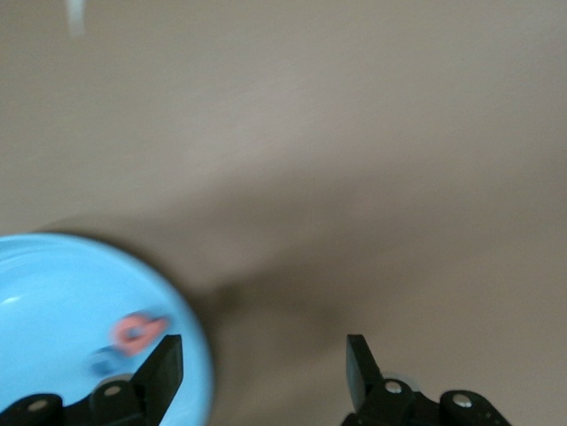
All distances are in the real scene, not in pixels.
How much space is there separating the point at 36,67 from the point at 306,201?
0.629 ft

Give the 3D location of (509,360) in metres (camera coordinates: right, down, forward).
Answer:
(0.179, 0.115, 0.272)

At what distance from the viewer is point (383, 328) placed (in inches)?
10.17

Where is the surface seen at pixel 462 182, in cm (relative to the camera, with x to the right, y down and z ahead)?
(12.8, -2.5, 24.7)

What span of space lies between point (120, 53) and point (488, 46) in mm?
246

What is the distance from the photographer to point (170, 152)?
227mm

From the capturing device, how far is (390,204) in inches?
9.65

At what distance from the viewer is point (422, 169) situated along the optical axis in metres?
0.243

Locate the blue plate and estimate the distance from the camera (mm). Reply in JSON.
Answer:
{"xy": [53, 293], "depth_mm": 225}

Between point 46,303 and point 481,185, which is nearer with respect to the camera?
point 46,303

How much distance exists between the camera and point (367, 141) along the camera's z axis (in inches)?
9.34

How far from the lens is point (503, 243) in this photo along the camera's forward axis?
257mm

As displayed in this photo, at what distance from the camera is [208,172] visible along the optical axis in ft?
0.759

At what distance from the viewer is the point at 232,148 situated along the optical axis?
0.230 meters

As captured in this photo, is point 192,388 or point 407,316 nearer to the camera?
point 192,388

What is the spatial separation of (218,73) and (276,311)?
169 millimetres

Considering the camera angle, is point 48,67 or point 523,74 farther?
point 523,74

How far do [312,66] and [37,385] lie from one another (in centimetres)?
28.5
